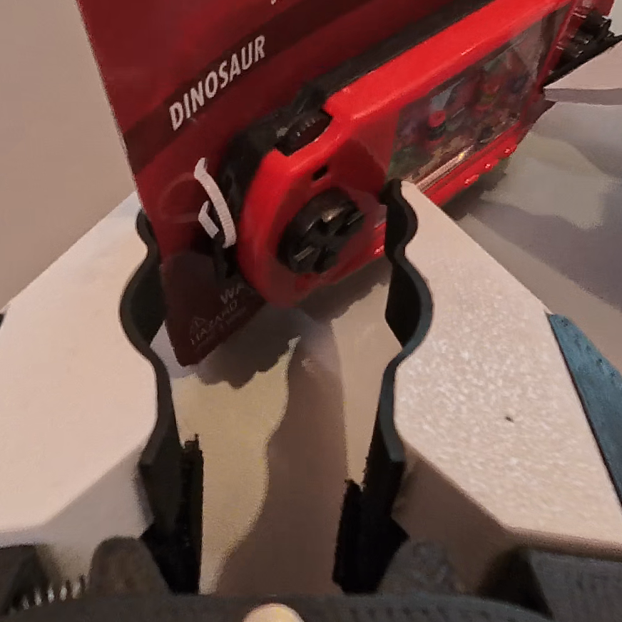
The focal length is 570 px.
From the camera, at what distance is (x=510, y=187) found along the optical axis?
0.24m

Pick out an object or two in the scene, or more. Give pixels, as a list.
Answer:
- red handheld water game toy [408, 124]

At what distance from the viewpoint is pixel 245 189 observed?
0.401 ft

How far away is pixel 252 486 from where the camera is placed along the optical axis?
0.17 meters

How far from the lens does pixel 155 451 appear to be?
0.237 ft

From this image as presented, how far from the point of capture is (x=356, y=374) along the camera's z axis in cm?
19.3

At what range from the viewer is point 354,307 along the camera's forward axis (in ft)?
0.66

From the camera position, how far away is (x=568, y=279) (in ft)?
0.74

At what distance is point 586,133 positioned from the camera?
0.26 m

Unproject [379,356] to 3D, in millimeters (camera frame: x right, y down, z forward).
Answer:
(22, 14, 197)
